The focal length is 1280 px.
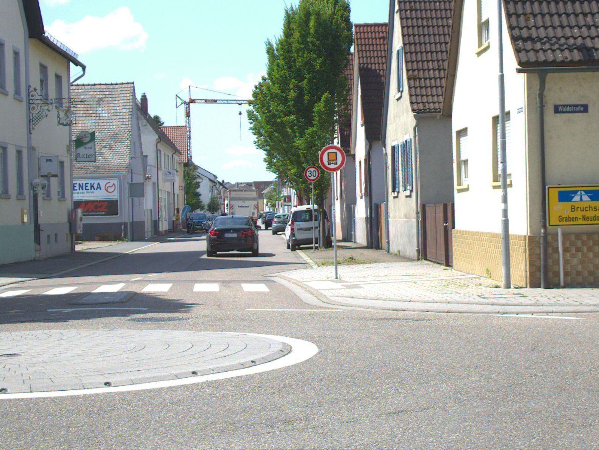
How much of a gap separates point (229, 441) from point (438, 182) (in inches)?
1098

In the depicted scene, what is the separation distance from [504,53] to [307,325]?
1015 cm

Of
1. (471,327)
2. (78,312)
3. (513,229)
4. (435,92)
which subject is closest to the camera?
(471,327)

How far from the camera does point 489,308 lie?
63.7ft

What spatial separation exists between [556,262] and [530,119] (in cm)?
263

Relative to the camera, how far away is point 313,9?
160ft

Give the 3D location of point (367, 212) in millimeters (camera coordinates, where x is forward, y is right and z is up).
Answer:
(55899, 2977, 564)

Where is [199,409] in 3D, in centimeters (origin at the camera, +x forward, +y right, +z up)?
(944, -73, -134)

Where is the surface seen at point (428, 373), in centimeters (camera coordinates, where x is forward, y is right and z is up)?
(1130, 113, -130)

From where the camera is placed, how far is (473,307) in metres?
19.6

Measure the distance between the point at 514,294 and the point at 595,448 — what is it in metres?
13.0

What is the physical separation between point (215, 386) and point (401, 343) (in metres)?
3.58

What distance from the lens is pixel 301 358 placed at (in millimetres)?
12298

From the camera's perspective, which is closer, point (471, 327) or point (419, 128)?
point (471, 327)

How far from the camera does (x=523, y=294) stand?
2072cm

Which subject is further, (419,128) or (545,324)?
(419,128)

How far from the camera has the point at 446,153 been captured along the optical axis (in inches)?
1407

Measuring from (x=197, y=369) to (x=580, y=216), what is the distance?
12.1 m

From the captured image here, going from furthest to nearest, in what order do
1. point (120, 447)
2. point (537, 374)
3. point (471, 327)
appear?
point (471, 327) > point (537, 374) > point (120, 447)

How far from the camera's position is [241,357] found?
12222 mm

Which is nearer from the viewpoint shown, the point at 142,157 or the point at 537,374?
the point at 537,374

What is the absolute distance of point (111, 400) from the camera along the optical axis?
32.6 ft

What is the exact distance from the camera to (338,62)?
4810 centimetres
